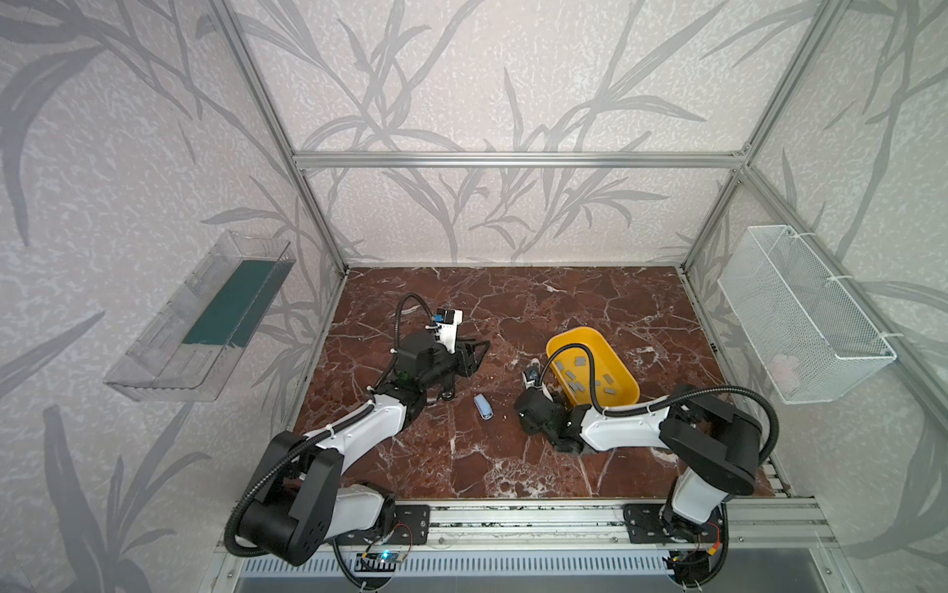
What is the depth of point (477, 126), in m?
0.92
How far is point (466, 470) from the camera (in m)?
0.83
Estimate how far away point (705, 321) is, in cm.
113.7
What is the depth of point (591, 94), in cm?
86.5
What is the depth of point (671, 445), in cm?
48.1
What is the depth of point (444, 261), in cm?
126.9
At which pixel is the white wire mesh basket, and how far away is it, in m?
(822, 354), 0.621 m
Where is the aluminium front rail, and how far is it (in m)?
(751, 523), 0.773 m
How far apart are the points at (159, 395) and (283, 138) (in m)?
0.64
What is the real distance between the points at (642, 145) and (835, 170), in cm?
40.3
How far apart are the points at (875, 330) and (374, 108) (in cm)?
110.8
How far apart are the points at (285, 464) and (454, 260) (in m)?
0.92
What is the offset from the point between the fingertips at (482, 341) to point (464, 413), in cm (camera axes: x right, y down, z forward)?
-4.8, 18.9, 6.3
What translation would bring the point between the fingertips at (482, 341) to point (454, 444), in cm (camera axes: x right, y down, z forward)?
-6.7, 24.6, 1.7
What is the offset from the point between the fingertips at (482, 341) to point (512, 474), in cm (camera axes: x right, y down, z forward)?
6.9, 29.7, -2.7
